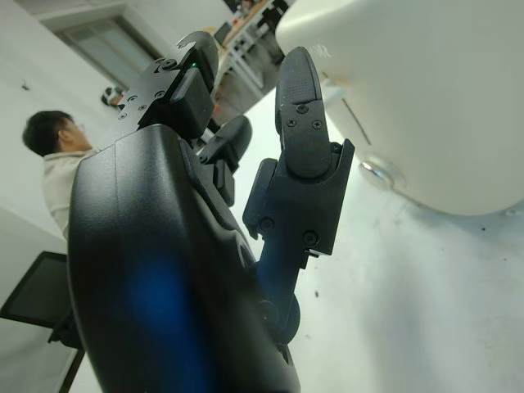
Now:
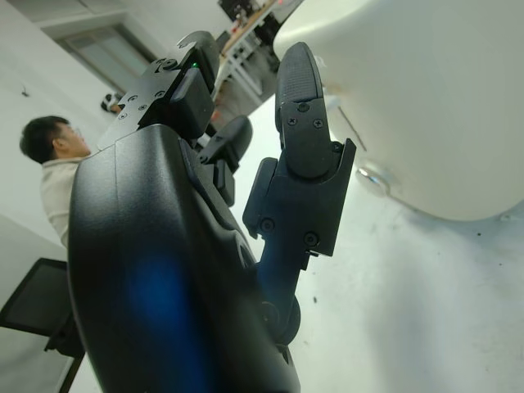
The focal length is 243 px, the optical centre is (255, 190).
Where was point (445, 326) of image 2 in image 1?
[448, 321]
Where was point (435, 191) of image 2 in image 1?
[440, 185]
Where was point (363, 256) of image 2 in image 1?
[365, 251]
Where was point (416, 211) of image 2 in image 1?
[420, 206]
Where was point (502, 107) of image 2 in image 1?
[511, 99]
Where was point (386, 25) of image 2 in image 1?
[393, 13]
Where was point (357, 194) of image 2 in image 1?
[360, 188]
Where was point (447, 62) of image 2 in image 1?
[455, 52]
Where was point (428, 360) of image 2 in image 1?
[430, 355]
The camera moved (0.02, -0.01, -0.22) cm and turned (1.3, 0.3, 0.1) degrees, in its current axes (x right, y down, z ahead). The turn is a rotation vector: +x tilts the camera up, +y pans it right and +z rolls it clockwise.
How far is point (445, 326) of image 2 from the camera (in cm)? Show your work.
Match in image 1: (448, 321)
Lens distortion: small
Without the rotation = (448, 321) rotated by (-1.3, -0.3, -0.1) degrees = (449, 327)
Shift in x = 449 - 445 = 4 px, too small to triangulate
Depth by eye ≈ 13.8 cm
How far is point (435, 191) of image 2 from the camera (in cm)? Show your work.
Match in image 1: (440, 185)
Lens distortion: small
Without the rotation = (440, 185) rotated by (-1.3, -0.3, -0.1) degrees = (438, 190)
Shift in x = 438 - 435 = 3 px, too small to triangulate
Depth by eye ≈ 15.3 cm
